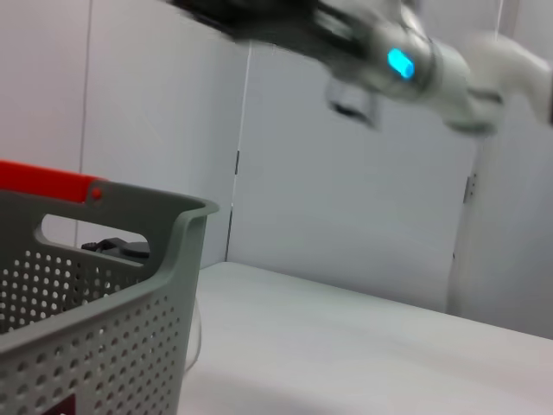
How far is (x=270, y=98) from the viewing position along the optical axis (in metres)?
0.929

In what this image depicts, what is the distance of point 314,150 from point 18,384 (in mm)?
739

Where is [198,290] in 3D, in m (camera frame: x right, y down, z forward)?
(-0.110, 0.121, 0.798)

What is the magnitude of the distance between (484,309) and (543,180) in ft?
0.735

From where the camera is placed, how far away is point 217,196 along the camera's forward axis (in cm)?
91.8

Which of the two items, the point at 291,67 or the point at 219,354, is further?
the point at 291,67

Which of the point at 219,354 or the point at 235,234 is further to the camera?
the point at 235,234

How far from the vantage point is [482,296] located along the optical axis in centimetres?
86.1

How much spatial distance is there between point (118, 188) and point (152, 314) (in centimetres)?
14.4

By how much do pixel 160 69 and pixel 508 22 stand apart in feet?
1.742

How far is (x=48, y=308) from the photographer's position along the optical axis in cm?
45.4

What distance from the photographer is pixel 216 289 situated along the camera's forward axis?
32.16 inches

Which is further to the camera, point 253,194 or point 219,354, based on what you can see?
point 253,194

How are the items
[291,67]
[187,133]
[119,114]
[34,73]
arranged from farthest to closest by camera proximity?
[291,67]
[187,133]
[119,114]
[34,73]

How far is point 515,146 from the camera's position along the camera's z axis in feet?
2.690

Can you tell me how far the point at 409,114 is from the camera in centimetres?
85.8

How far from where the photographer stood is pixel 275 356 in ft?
1.972

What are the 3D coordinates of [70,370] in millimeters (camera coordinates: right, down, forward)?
(-94, 75, 250)

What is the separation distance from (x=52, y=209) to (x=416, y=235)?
608 mm

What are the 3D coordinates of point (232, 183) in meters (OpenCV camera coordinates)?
(-0.071, -0.050, 0.958)

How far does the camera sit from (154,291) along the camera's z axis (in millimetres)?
311

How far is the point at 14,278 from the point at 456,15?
0.721 metres

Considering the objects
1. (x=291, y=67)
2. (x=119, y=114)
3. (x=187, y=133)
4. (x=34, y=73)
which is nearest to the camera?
(x=34, y=73)
